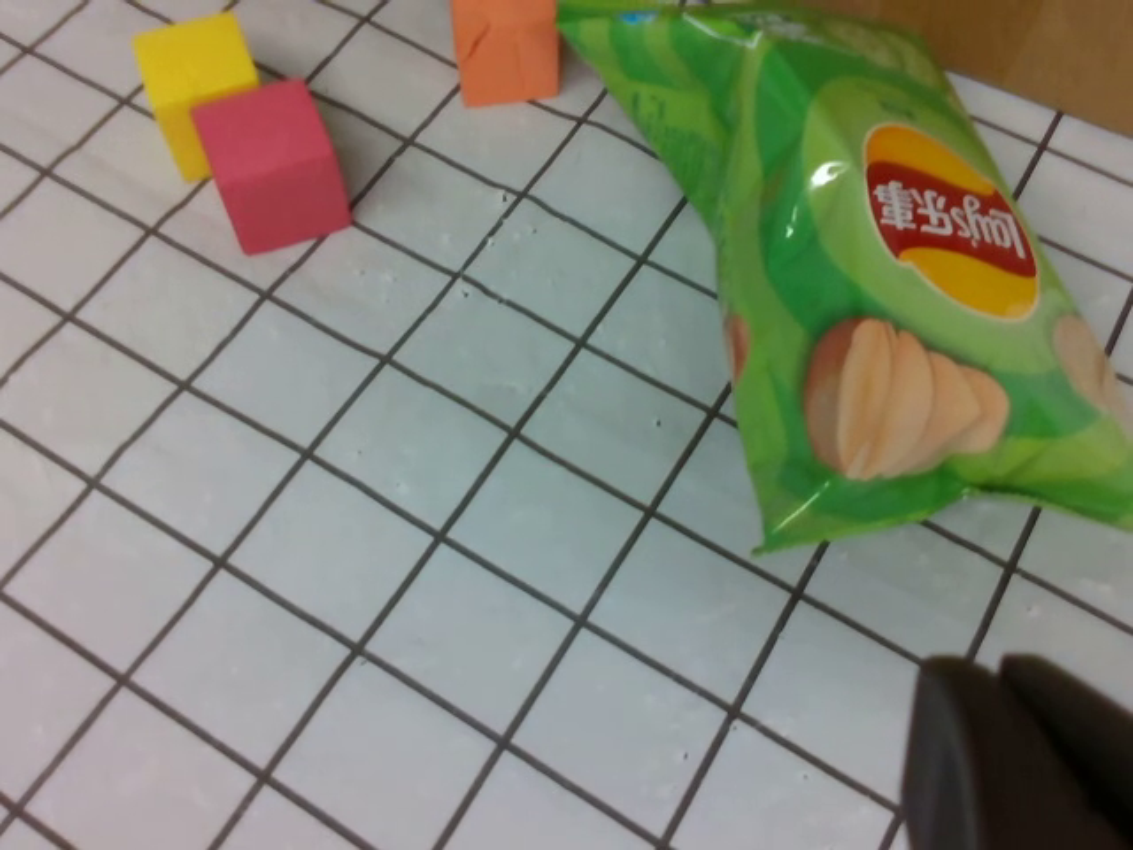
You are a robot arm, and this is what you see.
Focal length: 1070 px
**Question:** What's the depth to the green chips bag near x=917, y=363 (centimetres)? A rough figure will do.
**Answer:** The camera is separated from the green chips bag near x=917, y=363 by 25 centimetres.

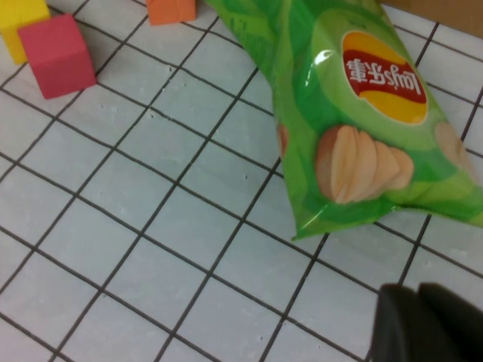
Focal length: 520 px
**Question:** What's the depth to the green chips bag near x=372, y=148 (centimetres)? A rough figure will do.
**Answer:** The camera is separated from the green chips bag near x=372, y=148 by 25 centimetres.

